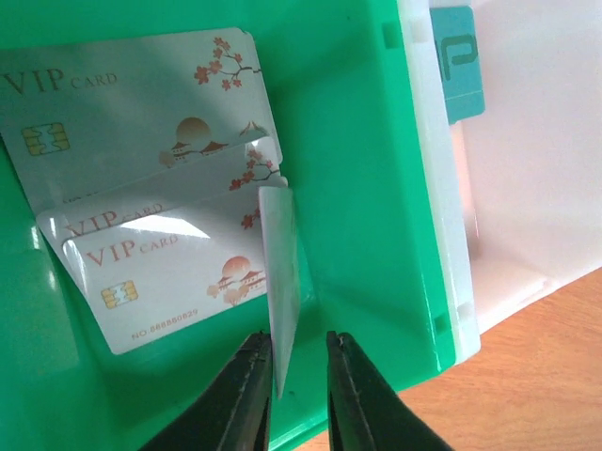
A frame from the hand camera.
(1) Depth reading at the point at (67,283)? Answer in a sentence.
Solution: The point at (67,283) is at a depth of 13.1 cm.
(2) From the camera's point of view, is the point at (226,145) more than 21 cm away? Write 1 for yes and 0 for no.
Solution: 0
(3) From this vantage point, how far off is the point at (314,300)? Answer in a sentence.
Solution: The distance between the camera and the point at (314,300) comes out to 18.2 cm.
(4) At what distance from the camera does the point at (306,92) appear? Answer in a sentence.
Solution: In this image, the depth of the point at (306,92) is roughly 13.7 cm.
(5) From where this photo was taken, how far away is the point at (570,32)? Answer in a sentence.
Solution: Along the camera's viewing axis, the point at (570,32) is 16.0 cm out.
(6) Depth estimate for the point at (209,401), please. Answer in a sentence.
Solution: Along the camera's viewing axis, the point at (209,401) is 6.1 cm out.
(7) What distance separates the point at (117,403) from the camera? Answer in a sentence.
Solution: Relative to the camera, the point at (117,403) sits at a depth of 14.8 cm.
